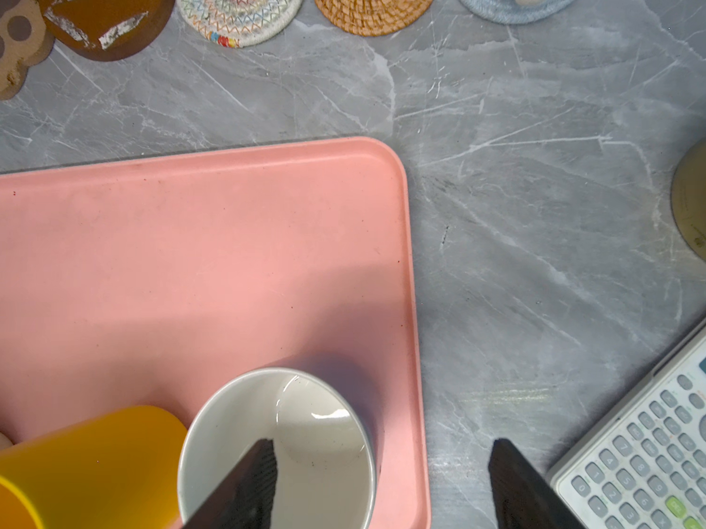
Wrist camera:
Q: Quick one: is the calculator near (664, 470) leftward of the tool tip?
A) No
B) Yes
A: A
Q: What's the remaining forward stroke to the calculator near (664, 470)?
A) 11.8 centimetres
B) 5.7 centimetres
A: B
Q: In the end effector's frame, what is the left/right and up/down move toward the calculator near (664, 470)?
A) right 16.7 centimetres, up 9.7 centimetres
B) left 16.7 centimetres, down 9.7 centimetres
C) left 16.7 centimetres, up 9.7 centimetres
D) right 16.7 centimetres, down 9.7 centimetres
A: D
